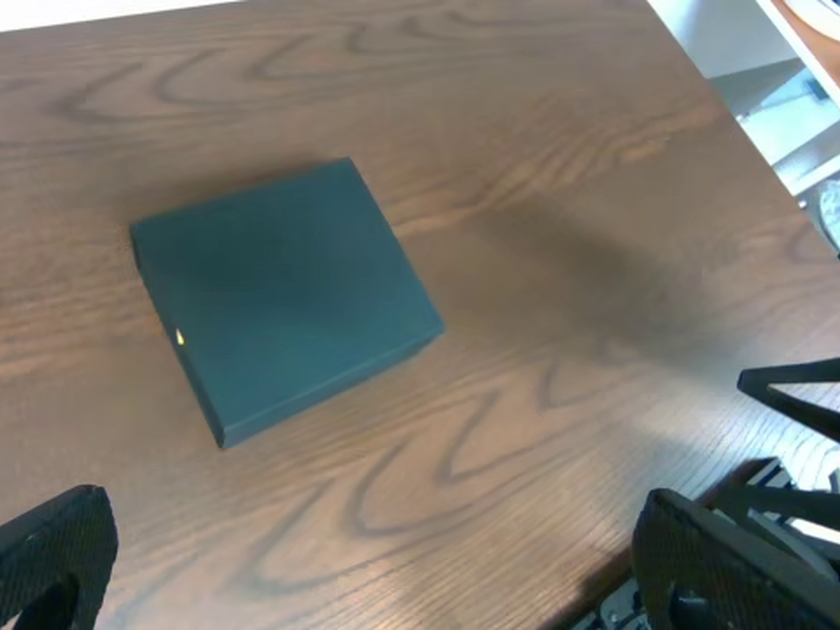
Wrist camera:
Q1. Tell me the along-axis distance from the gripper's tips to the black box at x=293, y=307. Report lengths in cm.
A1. Something like 33.7 cm.

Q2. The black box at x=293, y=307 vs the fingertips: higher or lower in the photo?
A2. In the photo, the black box at x=293, y=307 appears higher than the fingertips.

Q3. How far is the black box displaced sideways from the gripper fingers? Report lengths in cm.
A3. It comes to 6.1 cm left.

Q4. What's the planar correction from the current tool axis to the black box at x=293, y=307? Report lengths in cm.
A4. It's 6.1 cm left and 12.0 cm down.

